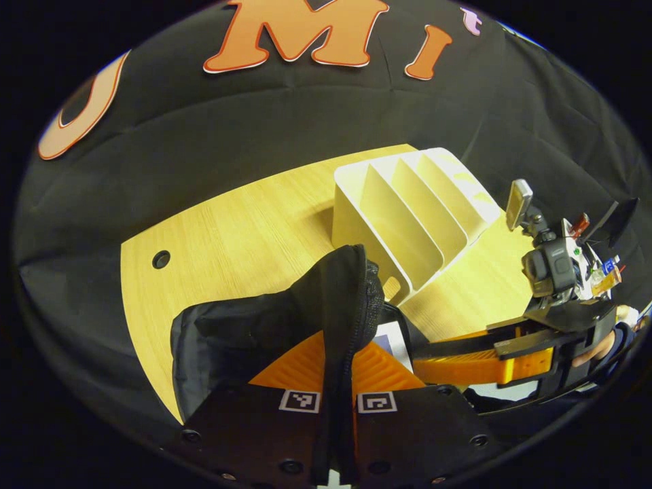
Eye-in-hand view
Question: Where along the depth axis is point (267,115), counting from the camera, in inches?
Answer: 15.5

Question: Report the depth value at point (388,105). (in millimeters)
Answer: 533

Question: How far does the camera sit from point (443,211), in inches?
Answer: 14.0

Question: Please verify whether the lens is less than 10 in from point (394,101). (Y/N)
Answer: N.

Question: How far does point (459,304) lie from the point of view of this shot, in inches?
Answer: 15.4

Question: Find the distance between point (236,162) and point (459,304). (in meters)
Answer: 0.637

